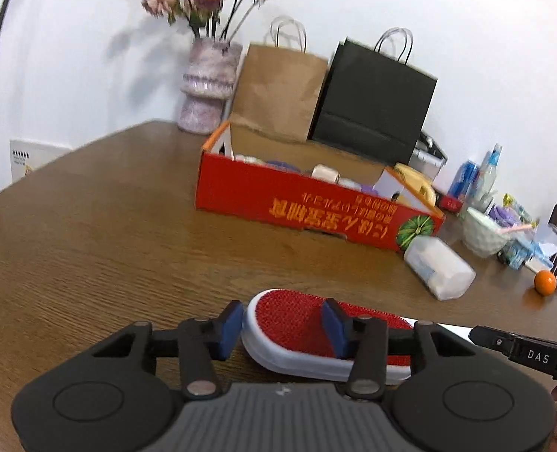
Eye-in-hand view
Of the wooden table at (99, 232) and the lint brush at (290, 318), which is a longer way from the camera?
wooden table
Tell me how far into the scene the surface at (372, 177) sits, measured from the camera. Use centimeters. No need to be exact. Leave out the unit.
54
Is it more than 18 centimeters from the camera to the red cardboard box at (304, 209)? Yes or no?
yes
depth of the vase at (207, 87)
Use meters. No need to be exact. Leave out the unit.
0.57
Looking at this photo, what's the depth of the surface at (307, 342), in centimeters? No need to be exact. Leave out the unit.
14
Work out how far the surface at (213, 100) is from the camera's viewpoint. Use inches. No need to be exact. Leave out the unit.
24
